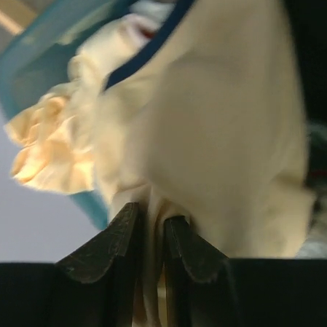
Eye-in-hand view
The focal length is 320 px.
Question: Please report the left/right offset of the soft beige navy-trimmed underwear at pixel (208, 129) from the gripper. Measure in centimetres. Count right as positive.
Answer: 2.4

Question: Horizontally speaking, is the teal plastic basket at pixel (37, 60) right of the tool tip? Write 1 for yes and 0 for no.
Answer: 0

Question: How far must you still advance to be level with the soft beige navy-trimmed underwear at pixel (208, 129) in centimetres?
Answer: 1.2

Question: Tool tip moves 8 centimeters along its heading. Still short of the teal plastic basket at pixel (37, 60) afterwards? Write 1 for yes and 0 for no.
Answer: 1

